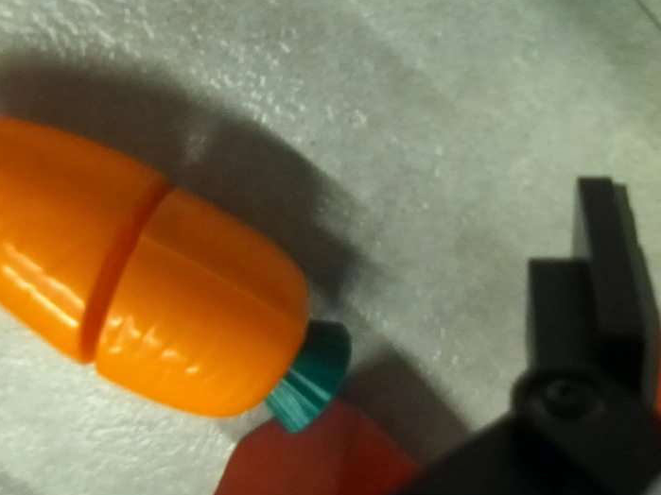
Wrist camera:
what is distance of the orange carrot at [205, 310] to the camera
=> 16.9 cm.
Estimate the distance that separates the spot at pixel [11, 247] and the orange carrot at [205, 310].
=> 3.1 cm.
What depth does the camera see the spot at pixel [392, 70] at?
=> 18.4 cm.
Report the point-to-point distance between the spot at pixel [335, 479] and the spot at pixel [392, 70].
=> 7.6 cm.
